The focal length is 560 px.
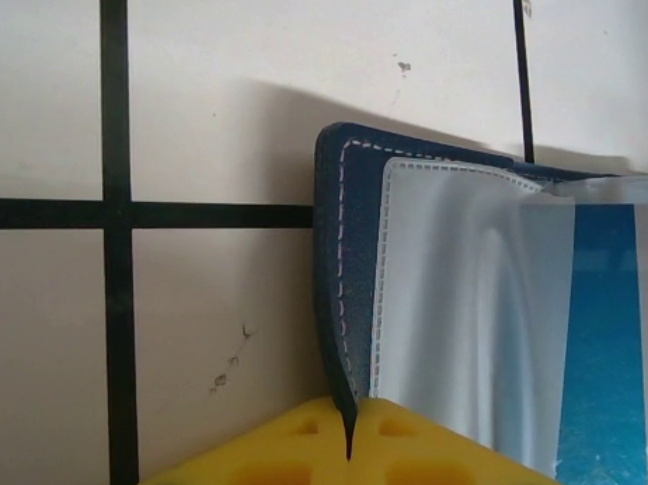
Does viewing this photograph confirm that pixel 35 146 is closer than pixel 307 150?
Yes

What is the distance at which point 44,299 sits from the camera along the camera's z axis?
0.074 m

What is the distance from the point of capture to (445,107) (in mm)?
121

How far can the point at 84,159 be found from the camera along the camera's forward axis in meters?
0.078

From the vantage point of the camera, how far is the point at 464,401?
101 mm

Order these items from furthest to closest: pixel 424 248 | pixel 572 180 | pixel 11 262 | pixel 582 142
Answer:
pixel 582 142 > pixel 572 180 > pixel 424 248 > pixel 11 262

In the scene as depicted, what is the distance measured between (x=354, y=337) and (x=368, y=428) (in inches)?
0.57

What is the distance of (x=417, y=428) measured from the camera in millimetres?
80

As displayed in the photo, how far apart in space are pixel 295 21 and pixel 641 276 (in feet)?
0.295

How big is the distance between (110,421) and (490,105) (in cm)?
10.3

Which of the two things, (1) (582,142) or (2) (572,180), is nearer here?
(2) (572,180)

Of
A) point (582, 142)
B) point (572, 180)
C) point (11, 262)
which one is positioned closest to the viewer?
point (11, 262)

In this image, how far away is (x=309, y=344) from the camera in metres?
0.097

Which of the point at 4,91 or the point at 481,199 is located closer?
the point at 4,91

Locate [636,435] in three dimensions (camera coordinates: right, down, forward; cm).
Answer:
(6.8, 4.2, 11.9)

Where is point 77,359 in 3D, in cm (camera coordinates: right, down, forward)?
(-3.3, 1.6, 7.6)

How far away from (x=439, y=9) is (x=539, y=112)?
40mm

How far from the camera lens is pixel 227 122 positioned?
9.0 centimetres

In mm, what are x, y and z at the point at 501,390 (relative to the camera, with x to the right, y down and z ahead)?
(34, 28, 106)

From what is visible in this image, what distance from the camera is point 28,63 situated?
0.074 metres

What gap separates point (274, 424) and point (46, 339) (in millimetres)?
33

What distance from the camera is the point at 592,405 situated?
11.4 centimetres

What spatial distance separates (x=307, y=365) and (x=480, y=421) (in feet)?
0.114
